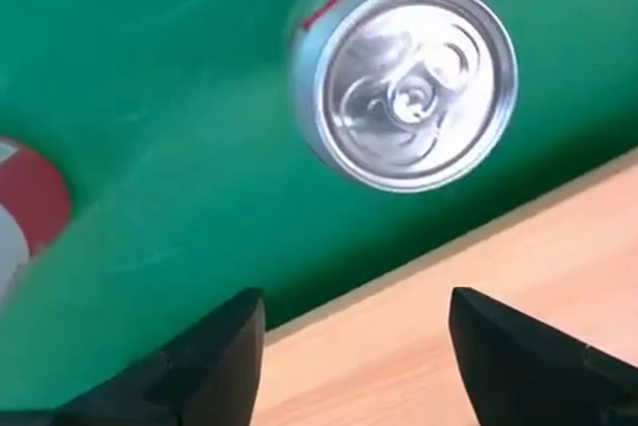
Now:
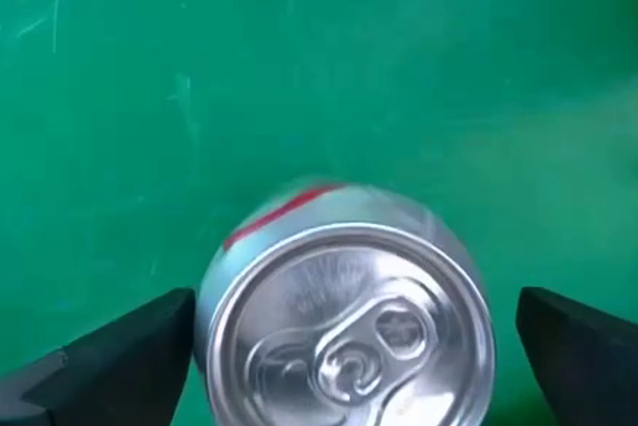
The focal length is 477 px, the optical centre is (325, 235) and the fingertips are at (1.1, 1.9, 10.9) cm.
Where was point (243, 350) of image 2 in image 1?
[338, 96]
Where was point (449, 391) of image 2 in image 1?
[487, 96]
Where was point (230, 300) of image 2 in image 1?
[326, 59]
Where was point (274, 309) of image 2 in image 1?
[356, 63]
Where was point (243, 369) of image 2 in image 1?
[340, 111]
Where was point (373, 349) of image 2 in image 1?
[429, 81]
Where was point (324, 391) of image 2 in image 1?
[398, 118]
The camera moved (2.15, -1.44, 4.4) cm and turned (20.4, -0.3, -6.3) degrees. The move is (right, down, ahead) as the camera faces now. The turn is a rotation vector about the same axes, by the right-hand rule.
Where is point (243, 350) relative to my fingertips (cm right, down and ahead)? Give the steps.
In image 1: (338, 96)
Lens distortion: small
With the camera's turn undone = (338, 96) rotated by (-20.4, 0.3, 6.3) degrees = (345, 272)
Parallax in x = 345 - 243 = 102 px
Pixels from centre = 345 - 325 = 20 px
Depth = (focal length · move right - pixels from centre · move ahead) / parallax = (477 · 2.15 - 20 · 4.4) / 102 = (1025.55 - 88) / 102 = 937.55 / 102 = 9.2 cm
Right of the camera = (x - centre x) · depth / focal length = (243 - 325) · 9.2 / 477 = -1.6 cm
Down from the camera = (y - centre y) · depth / focal length = (350 - 235) · 9.2 / 477 = 2.2 cm
Offset = (right, down, depth) - fingertips = (-1.6, 2.2, 9.2) - (1.1, 1.9, 10.9) = (-2.7, 0.3, -1.7) cm
If I closed now, would that point be between the fingertips? maybe
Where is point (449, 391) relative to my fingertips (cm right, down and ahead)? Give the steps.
In image 1: (487, 96)
Lens distortion: small
With the camera's turn undone = (487, 96) rotated by (-20.4, 0.3, 6.3) degrees = (489, 287)
Parallax in y = 287 - 391 = -104 px
Pixels from centre = 287 - 235 = 52 px
Depth = (focal length · move down - pixels from centre · move ahead) / parallax = (477 · (-1.44) - 52 · 4.4) / (-104) = (-686.88 - 228.8) / (-104) = -915.68 / (-104) = 8.8 cm
Right of the camera = (x - centre x) · depth / focal length = (449 - 325) · 8.8 / 477 = 2.3 cm
Down from the camera = (y - centre y) · depth / focal length = (391 - 235) · 8.8 / 477 = 2.9 cm
Offset = (right, down, depth) - fingertips = (2.3, 2.9, 8.8) - (1.1, 1.9, 10.9) = (1.2, 1.0, -2.1) cm
If I closed now, would that point be between the fingertips? yes
